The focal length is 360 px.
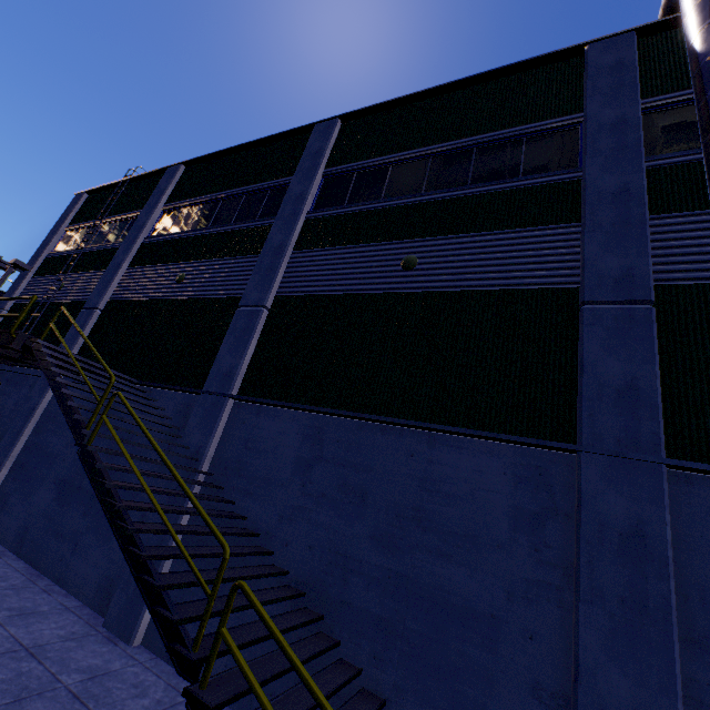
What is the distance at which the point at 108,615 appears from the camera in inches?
279

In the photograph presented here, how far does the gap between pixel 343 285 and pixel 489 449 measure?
5.05 metres

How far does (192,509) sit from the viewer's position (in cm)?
611

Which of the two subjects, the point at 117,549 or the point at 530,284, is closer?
the point at 530,284

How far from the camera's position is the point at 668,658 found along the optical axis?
395 centimetres

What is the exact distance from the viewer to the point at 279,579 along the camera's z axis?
20.5 ft

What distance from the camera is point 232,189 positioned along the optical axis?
13.2m

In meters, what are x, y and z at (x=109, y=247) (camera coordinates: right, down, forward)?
(-10.63, -4.63, 15.35)

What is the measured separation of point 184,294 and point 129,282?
358cm

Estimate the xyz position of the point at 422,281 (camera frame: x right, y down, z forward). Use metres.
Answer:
(1.48, -1.63, 7.84)

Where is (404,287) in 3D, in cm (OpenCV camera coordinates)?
(111, -150, 796)

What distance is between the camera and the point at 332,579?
19.4ft

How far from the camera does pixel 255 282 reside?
986cm

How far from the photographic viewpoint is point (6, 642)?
5793 mm

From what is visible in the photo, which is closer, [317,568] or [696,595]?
[696,595]

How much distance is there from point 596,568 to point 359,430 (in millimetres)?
3991

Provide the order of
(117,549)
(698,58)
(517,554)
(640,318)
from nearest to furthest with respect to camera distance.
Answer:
(517,554) → (640,318) → (698,58) → (117,549)

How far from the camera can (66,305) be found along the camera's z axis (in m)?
14.6

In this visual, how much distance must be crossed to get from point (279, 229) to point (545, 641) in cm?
1061

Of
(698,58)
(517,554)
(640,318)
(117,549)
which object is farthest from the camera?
(117,549)

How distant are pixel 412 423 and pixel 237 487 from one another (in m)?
3.97

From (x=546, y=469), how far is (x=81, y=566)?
33.2 ft

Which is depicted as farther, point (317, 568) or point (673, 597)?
point (317, 568)
